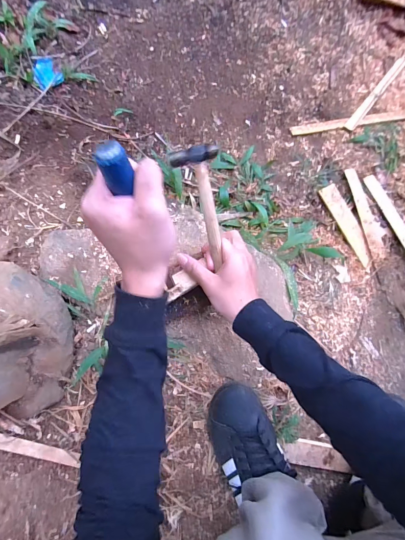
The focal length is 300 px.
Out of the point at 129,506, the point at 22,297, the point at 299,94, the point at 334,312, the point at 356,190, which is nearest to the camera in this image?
the point at 129,506

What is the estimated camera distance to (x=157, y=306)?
28.7 cm

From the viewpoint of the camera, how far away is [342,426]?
0.950 feet

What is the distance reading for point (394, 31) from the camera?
97.3cm

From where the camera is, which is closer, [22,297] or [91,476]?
[91,476]

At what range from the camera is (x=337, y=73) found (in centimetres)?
91.4

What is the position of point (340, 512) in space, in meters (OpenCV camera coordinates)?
(0.245, 0.433, 0.519)

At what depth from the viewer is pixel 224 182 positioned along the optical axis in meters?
0.73

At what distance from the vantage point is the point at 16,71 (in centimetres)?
70.4

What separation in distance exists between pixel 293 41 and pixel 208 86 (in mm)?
352

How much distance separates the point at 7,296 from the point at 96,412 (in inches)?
9.00

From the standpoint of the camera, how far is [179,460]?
1.619 ft

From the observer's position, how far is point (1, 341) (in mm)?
335

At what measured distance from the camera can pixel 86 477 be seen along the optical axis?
11.32 inches

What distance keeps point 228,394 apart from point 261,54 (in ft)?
3.11

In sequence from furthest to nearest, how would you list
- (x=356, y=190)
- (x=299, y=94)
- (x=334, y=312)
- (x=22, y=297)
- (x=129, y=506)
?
(x=299, y=94) > (x=356, y=190) > (x=334, y=312) > (x=22, y=297) > (x=129, y=506)

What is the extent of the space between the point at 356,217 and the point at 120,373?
2.282 feet

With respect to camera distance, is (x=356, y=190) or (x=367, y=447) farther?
(x=356, y=190)

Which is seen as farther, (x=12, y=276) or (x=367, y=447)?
(x=12, y=276)

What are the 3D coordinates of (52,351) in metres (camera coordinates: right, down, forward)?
(-0.222, 0.121, 0.427)

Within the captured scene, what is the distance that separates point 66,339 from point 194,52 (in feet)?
2.79

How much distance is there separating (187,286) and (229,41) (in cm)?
85.0

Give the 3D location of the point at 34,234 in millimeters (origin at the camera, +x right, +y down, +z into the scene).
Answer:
(-313, -64, 545)
